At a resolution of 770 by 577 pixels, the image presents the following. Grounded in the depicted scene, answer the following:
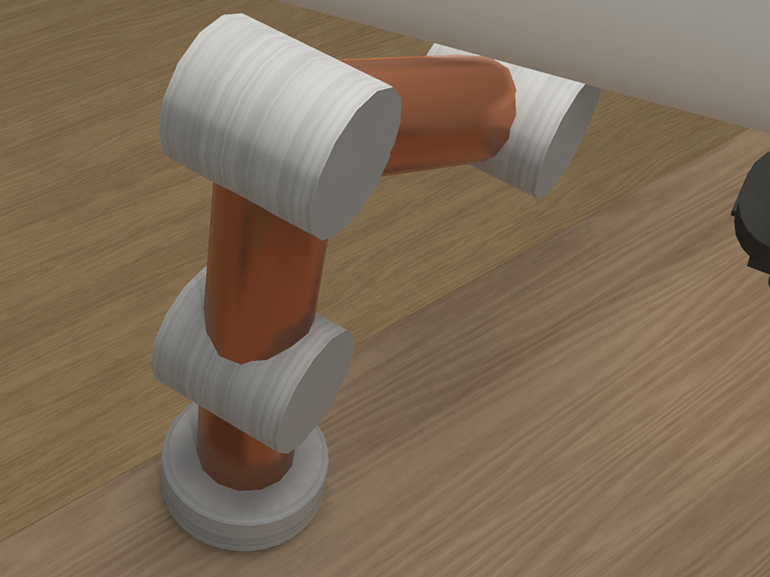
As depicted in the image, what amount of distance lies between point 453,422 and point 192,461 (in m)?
0.177

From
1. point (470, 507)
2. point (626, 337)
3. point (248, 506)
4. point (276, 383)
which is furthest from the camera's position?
point (626, 337)

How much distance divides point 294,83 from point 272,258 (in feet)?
0.295

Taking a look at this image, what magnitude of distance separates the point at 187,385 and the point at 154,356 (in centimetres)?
2.3

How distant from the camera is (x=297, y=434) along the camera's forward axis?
65.8 centimetres

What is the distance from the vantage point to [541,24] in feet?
1.002

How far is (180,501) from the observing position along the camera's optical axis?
702 millimetres

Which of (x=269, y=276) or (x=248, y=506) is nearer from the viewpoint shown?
(x=269, y=276)

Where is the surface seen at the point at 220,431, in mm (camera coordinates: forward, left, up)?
(671, 87, -76)

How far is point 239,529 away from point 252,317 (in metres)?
0.154

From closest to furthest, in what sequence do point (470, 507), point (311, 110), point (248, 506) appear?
point (311, 110) → point (248, 506) → point (470, 507)

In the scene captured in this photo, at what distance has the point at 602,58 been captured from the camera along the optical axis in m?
0.321

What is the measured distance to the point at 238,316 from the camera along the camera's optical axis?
604mm

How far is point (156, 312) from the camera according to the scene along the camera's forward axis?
1.715 metres

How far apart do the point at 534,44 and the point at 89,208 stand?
1590 millimetres

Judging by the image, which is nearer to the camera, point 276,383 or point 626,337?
point 276,383

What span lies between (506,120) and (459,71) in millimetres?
38

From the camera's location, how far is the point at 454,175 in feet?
6.512

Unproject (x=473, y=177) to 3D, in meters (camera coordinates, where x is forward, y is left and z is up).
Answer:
(1.987, -0.140, 0.175)

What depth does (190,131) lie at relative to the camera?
534 mm

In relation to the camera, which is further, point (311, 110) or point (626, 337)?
point (626, 337)

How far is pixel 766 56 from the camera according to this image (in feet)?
1.101

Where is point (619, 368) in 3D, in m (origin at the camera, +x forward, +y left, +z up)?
(0.851, -0.159, -0.054)
